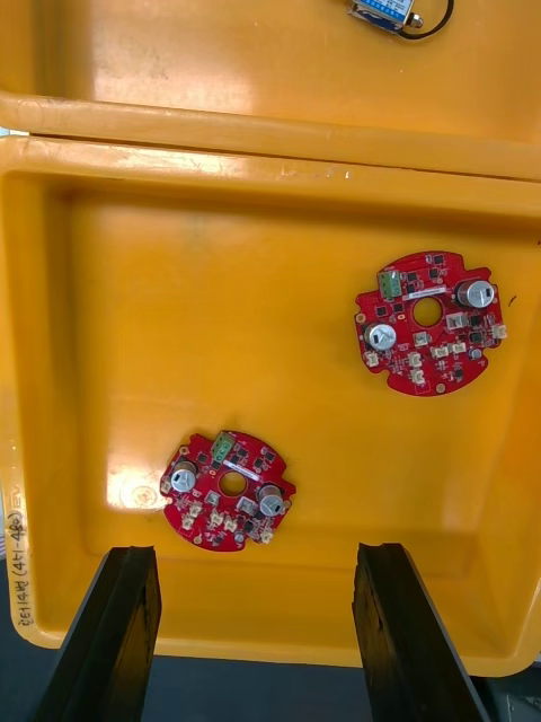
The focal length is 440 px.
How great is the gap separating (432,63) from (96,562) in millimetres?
403

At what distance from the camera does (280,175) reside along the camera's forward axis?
202 millimetres

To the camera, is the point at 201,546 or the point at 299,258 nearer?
the point at 299,258

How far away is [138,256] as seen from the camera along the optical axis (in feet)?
0.90

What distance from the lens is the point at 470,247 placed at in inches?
10.74

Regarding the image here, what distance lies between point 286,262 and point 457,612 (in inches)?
11.17

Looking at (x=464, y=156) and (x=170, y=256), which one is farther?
(x=170, y=256)

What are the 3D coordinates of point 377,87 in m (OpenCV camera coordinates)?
(0.066, -0.148, 0.247)

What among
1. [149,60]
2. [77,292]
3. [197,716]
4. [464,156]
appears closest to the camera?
[464,156]

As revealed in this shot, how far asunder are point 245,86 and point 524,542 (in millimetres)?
330

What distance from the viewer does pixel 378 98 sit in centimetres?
24.9

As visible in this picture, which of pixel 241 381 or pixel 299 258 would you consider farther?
pixel 241 381

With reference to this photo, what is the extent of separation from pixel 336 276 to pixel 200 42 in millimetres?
152

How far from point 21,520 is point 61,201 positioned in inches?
7.48

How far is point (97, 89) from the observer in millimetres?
248

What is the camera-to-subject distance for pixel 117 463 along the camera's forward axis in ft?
1.04

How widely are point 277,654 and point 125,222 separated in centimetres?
29.5

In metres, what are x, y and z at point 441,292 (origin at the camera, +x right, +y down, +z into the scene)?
(0.114, -0.036, 0.276)

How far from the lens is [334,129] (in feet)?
0.65

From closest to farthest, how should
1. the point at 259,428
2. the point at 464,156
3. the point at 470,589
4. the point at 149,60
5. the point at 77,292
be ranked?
1. the point at 464,156
2. the point at 149,60
3. the point at 77,292
4. the point at 259,428
5. the point at 470,589

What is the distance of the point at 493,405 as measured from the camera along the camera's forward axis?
0.995ft

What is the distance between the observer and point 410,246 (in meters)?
0.27

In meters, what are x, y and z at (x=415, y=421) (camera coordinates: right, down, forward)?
(0.108, 0.049, 0.307)
